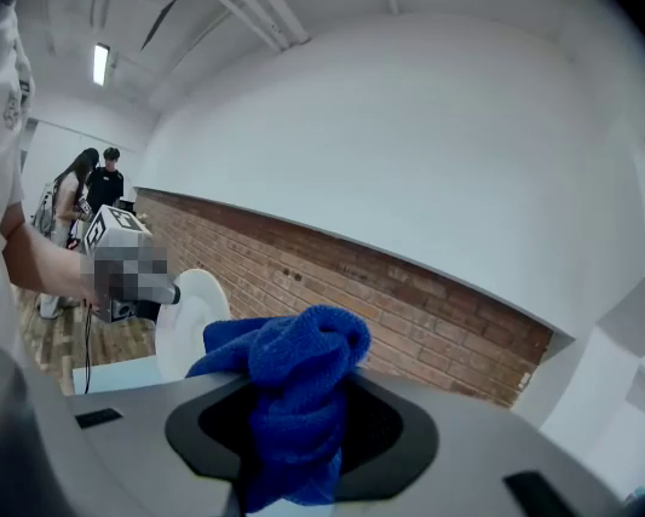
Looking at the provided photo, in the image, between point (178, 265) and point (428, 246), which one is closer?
point (428, 246)

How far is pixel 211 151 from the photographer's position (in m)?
1.10

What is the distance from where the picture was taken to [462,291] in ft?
1.84

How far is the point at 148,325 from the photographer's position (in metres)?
1.39

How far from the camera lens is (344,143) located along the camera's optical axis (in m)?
0.67

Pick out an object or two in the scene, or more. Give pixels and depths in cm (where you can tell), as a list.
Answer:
- plate (190, 316)
- cloth (289, 394): 7.0 cm

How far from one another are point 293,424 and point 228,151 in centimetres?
133.3

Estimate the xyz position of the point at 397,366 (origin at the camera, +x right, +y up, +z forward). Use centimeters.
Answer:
(29.3, -40.1, 60.5)

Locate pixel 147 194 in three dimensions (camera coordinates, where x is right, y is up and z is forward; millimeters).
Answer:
(-2867, 1157, 2219)

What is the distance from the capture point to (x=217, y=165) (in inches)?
40.50

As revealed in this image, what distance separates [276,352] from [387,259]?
26.41 inches

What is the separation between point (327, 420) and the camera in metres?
0.07

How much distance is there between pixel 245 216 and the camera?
1034 millimetres

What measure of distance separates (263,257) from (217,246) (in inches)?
17.38

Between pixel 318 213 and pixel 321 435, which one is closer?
pixel 321 435

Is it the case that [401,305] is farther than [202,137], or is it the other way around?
[202,137]

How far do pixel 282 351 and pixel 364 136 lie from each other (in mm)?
783

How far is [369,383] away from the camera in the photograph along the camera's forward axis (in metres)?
0.07
